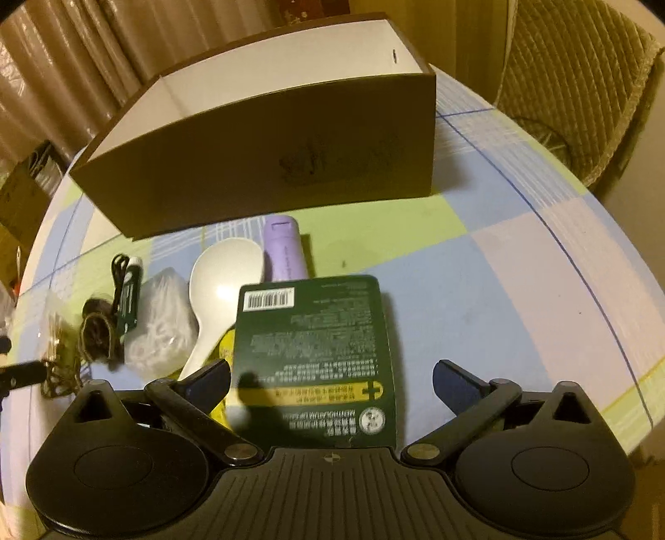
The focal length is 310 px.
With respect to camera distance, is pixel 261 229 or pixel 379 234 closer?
pixel 379 234

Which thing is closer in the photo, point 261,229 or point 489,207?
point 489,207

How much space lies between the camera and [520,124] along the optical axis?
67.2 cm

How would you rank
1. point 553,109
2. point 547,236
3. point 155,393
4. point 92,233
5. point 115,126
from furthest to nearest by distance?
point 553,109, point 92,233, point 115,126, point 547,236, point 155,393

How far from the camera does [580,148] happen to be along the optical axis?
50.2 centimetres

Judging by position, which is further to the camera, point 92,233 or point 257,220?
point 92,233

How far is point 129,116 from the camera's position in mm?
288

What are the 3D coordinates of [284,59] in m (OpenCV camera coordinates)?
(-0.063, -0.311, 0.337)

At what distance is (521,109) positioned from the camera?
0.64 meters

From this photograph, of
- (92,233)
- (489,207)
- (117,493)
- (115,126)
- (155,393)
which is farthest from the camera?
(92,233)

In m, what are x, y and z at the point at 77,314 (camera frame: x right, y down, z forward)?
(-0.301, 0.033, 0.275)

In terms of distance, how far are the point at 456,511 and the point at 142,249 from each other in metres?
0.36

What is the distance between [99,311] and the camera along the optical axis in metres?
0.22

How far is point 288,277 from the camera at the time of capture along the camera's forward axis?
0.706 ft

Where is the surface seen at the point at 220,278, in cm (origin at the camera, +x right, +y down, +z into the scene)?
(-8.4, -0.7, 22.5)

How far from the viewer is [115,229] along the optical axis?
33.3 cm

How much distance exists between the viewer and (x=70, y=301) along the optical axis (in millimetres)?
288

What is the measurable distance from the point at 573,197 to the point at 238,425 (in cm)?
33.9

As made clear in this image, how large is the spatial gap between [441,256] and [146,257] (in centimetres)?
29.0

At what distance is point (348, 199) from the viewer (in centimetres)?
26.3

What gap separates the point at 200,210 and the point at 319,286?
0.533 feet

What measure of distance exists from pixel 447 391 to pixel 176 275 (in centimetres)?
21.7

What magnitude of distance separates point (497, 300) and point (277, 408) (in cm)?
16.2
